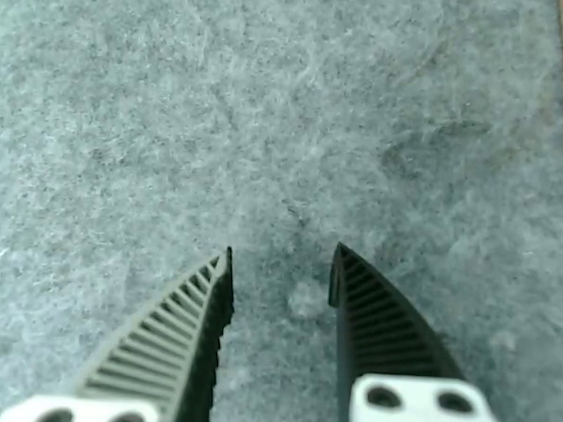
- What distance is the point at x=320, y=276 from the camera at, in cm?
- Depth: 13.9 centimetres.
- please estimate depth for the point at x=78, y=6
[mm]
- 164 millimetres from the camera.
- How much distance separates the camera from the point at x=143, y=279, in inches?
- Around 5.6 inches.
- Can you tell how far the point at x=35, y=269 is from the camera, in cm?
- Maybe 14.4 centimetres.
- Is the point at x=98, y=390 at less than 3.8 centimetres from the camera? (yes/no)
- No
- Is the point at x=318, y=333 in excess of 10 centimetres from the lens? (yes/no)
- Yes
